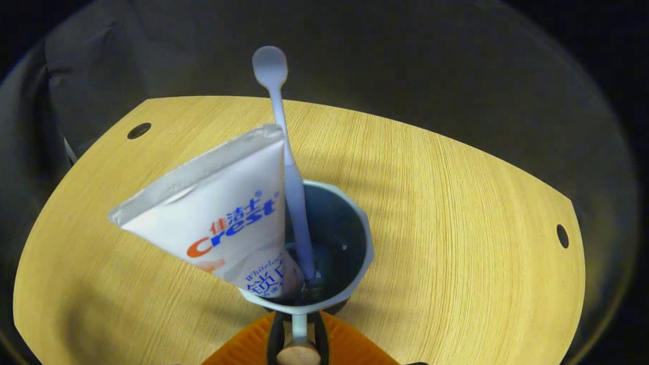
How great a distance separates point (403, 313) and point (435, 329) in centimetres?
4.2

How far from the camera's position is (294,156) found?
11.81 inches

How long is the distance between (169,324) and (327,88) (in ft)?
1.350

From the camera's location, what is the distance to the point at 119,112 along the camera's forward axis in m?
0.413

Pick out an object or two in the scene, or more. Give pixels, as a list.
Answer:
- cup (360, 239)

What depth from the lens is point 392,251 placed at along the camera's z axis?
21.3cm

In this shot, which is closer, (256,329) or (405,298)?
(256,329)

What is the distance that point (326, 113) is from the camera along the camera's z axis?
372mm

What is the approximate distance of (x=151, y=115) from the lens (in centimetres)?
39.2

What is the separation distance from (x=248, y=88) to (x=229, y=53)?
9.5 centimetres

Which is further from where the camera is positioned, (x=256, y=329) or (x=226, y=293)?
(x=226, y=293)

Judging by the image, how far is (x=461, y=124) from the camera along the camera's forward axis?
31.8 cm

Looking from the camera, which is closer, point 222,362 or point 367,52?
point 222,362

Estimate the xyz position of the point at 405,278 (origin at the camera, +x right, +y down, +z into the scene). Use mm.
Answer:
(82, 100, 193)

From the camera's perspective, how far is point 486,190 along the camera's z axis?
288 millimetres

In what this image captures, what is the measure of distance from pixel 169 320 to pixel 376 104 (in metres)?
0.421

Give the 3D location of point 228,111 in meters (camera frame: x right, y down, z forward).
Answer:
(-0.167, -0.154, 0.378)

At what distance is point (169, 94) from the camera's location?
1.423ft
